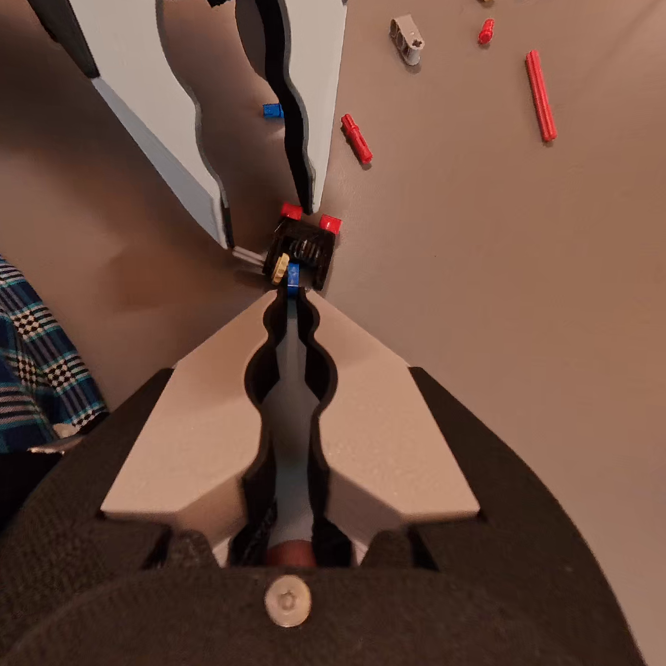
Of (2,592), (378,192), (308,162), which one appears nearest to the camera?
(2,592)

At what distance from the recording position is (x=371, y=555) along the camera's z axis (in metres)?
0.059

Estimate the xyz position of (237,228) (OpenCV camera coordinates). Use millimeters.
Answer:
(-42, -44, 159)

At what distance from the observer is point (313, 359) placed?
4.15 inches

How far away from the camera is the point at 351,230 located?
0.166m

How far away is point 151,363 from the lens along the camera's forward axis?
142 mm

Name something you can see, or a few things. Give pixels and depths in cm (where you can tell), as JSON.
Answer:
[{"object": "spare blue pin", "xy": [272, 111]}, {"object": "long red axle", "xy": [540, 95], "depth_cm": 18.7}]

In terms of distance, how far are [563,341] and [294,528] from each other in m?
0.126

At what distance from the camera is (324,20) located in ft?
0.378

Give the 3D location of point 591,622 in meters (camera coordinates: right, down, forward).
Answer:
(0.033, 0.038, 0.056)

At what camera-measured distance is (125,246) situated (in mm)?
151

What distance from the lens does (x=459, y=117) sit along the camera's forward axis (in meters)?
0.186

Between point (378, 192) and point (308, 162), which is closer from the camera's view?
point (308, 162)

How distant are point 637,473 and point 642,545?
0.079 ft

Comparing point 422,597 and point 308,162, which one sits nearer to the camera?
point 422,597

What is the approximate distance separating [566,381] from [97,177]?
209 millimetres

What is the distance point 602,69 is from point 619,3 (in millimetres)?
45

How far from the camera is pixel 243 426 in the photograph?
0.254 feet
